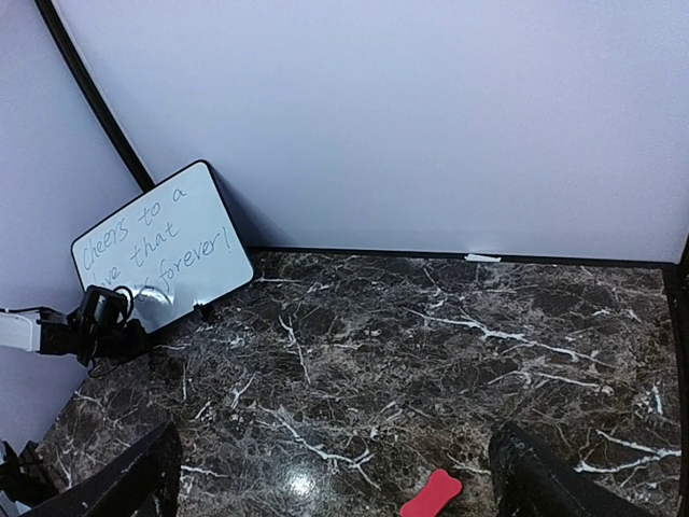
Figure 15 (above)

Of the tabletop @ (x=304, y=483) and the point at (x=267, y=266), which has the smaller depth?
The tabletop @ (x=304, y=483) is nearer.
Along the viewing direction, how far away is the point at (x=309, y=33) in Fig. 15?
About 471mm from the camera.
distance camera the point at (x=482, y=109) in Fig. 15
448mm or so.
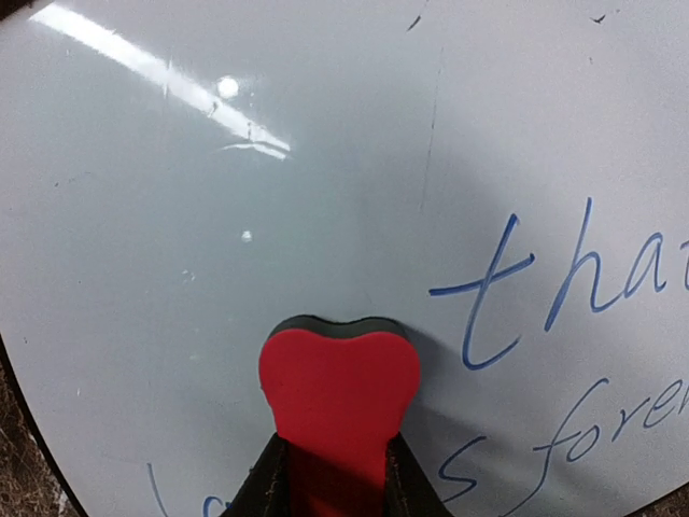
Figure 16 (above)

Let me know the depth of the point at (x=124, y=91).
The point at (x=124, y=91) sits about 81mm away.
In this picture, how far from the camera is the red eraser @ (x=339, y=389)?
Maybe 83mm.
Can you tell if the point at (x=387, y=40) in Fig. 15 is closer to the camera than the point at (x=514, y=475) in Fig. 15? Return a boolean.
False
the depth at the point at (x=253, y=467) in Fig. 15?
Estimated at 445mm.
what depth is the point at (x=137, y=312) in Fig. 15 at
The camera is 730mm from the point at (x=137, y=312) in Fig. 15.
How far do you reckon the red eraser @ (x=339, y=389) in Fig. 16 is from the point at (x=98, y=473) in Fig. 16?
About 122mm.
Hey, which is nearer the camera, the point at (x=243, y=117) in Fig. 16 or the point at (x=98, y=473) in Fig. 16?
It's the point at (x=243, y=117) in Fig. 16.
